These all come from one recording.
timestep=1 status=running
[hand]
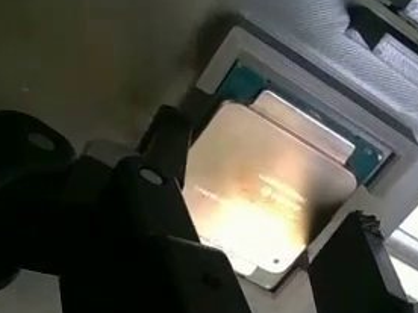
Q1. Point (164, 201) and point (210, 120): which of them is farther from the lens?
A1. Point (210, 120).

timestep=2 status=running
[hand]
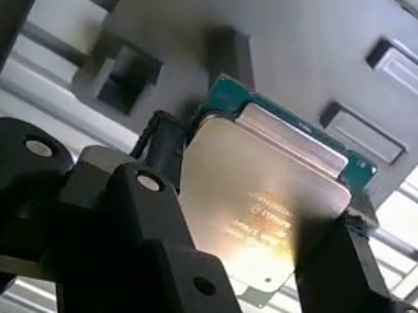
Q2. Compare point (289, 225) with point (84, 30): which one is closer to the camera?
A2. Point (289, 225).

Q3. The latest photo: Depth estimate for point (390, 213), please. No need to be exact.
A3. ~0.42 meters.

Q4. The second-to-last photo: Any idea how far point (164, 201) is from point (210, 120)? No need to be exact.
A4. ~0.04 meters.

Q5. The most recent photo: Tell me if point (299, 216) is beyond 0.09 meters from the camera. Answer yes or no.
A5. Yes.

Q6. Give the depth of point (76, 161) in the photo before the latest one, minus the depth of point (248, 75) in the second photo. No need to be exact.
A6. -0.18 meters.

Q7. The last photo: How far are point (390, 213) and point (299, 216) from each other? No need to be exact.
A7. ~0.31 meters.

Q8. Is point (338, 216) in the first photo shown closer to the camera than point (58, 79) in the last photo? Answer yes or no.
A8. Yes.

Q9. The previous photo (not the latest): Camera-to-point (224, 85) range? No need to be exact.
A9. ~0.14 meters.

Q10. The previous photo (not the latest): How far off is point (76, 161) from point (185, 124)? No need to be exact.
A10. ~0.03 meters.

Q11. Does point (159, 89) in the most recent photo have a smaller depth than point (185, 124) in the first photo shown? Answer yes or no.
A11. No.

